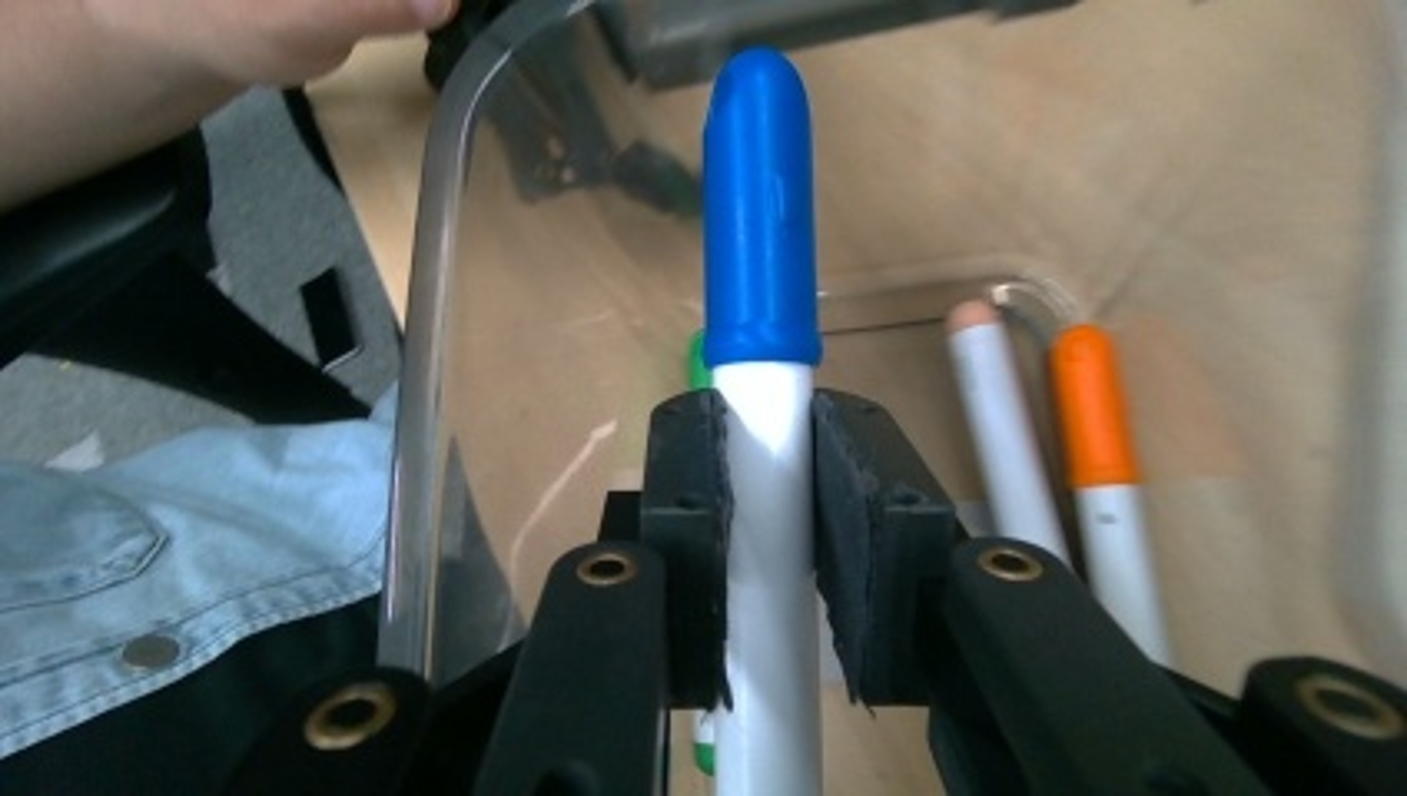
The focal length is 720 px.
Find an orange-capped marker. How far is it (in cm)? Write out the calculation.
Pixel: (1100, 462)
Endpoints: (1075, 502), (1137, 491)
Apparent span = sqrt((1137 - 1075)^2 + (502 - 491)^2) = 63 px
Physical span: about 1.6 cm
Depth = focal length * physical span / apparent span = 720 * 1.6 / 63 = 18.3 cm
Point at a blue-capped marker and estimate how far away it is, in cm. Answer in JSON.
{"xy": [758, 227], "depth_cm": 10.0}
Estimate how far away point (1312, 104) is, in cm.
22.0
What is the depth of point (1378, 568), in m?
0.188
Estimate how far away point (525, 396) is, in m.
0.269
